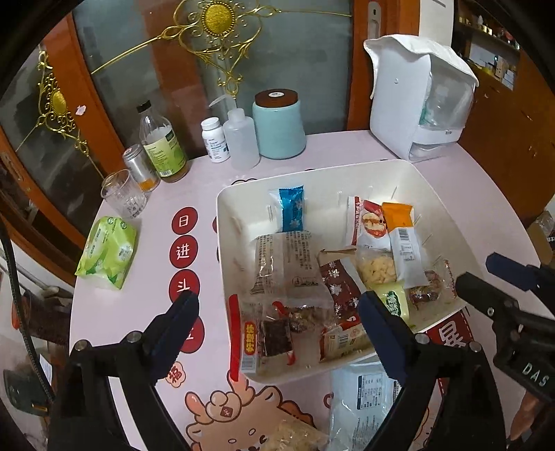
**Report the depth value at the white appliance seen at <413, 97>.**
27.5 cm

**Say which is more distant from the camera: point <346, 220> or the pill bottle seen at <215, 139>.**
the pill bottle seen at <215, 139>

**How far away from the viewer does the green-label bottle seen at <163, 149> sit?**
35.6 cm

